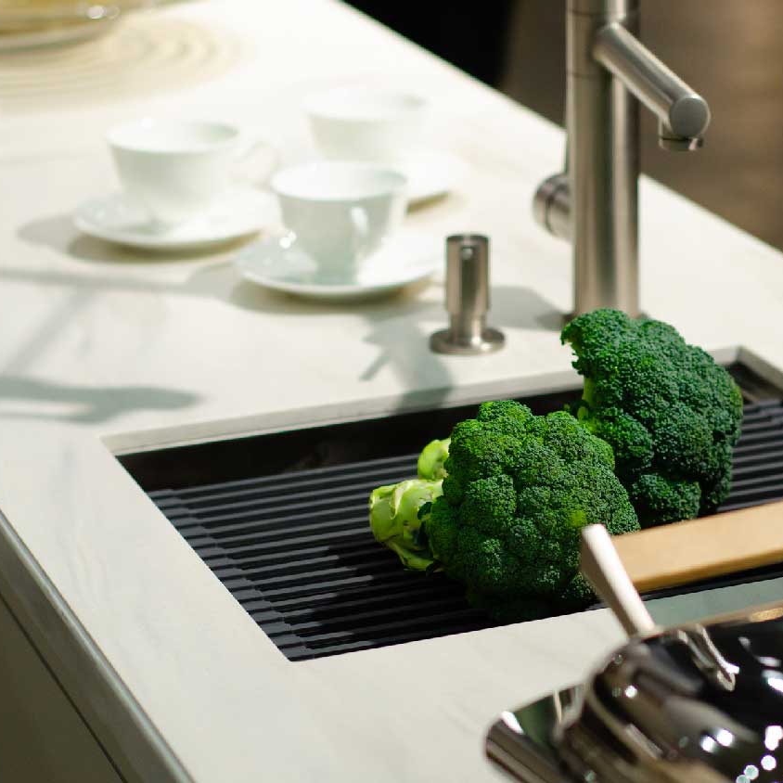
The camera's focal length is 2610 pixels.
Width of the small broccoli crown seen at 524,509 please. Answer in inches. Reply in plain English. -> In reality, the small broccoli crown seen at 524,509 is 4.5 in wide.
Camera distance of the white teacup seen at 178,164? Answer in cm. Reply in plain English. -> Seen from the camera, the white teacup seen at 178,164 lies at a depth of 197.8 cm.
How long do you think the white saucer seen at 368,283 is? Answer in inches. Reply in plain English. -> The real-world length of the white saucer seen at 368,283 comes to approximately 5.9 in.
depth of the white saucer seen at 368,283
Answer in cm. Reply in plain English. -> The range from the camera to the white saucer seen at 368,283 is 188.9 cm.
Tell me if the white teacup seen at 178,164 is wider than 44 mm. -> yes
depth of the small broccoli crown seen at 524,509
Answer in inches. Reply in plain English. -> The small broccoli crown seen at 524,509 is at a depth of 56.8 in.
